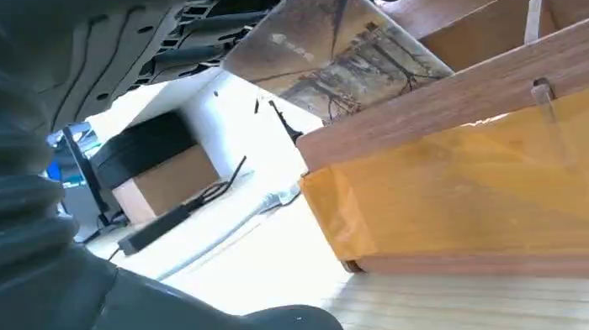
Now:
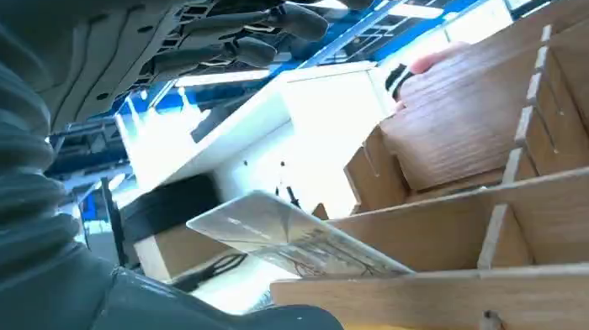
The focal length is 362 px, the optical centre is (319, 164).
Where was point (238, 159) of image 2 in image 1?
[207, 91]
